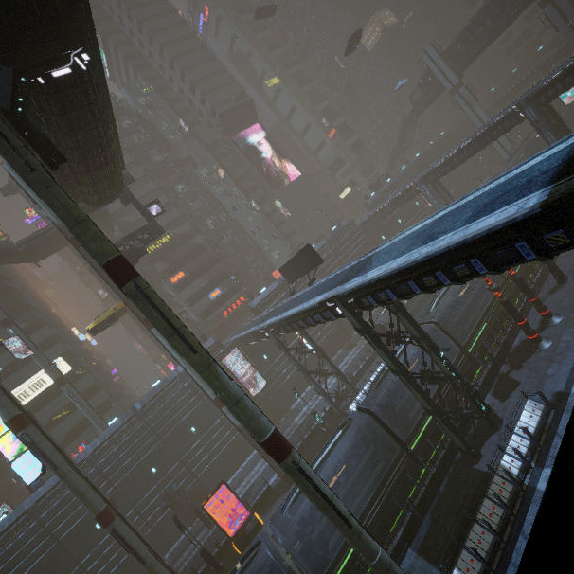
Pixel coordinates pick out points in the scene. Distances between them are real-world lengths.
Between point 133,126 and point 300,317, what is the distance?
174 feet

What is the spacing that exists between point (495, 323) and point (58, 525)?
44332 millimetres

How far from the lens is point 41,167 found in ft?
37.3

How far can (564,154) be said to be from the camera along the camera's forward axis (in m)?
8.13

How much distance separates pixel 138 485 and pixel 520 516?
34851 millimetres

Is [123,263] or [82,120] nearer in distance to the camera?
[123,263]

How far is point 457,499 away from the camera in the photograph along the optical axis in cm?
1575

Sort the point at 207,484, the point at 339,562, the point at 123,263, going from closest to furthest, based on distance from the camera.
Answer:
the point at 123,263, the point at 339,562, the point at 207,484

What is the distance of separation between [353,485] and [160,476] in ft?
82.1

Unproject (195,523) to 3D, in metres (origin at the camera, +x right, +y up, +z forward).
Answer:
(-9.99, -25.77, 33.46)

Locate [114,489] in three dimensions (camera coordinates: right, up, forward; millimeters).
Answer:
(-18233, -21287, 32191)

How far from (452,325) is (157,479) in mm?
34335

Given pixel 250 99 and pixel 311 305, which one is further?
pixel 250 99

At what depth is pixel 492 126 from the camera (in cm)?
3159

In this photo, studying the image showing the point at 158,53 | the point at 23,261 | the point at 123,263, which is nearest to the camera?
the point at 123,263

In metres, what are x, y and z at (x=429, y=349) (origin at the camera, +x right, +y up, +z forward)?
(8.09, -3.56, 17.32)

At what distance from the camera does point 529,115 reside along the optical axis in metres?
29.2

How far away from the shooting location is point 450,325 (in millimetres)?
23054

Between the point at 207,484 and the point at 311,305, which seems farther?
the point at 207,484

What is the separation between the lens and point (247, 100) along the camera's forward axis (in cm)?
6062

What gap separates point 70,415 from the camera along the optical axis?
41.6 metres

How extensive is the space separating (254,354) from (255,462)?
1247 cm

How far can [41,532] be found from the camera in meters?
29.4
